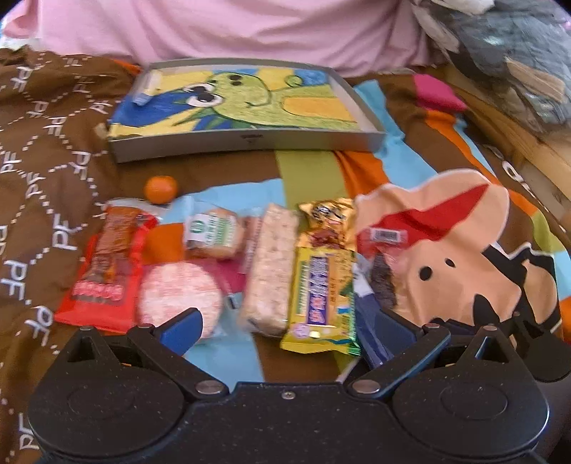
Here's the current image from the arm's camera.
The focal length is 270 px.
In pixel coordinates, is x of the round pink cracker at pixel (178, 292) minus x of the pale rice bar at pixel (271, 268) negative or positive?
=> negative
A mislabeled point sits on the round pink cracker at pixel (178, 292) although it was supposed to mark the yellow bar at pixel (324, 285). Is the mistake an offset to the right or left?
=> left
